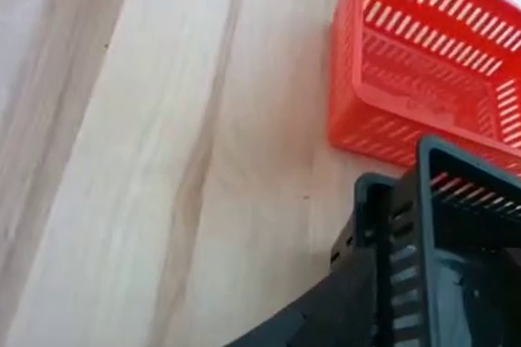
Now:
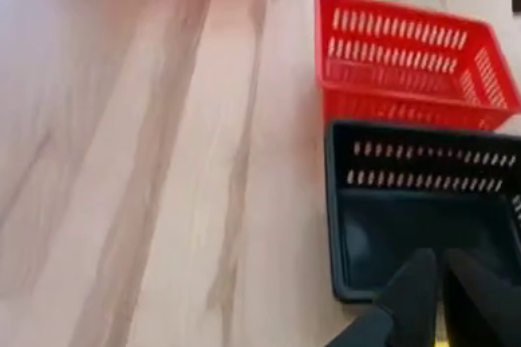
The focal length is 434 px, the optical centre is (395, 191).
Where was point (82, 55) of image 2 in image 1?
out of view
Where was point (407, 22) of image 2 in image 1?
out of view
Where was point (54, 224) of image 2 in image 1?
out of view
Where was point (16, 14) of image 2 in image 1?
out of view
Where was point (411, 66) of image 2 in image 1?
[444, 54]
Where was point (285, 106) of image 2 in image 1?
[274, 83]
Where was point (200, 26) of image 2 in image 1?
out of view
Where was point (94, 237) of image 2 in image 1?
out of view
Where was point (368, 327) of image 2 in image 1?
on the gripper
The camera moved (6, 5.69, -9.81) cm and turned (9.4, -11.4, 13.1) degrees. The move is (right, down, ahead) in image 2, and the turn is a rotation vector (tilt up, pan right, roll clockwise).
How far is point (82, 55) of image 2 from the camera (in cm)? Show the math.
Match in image 1: out of view, so can't triangulate
Estimated depth ≈ 30.4 cm
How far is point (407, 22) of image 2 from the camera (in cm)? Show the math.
Match in image 1: out of view, so can't triangulate
Estimated depth ≈ 35.8 cm
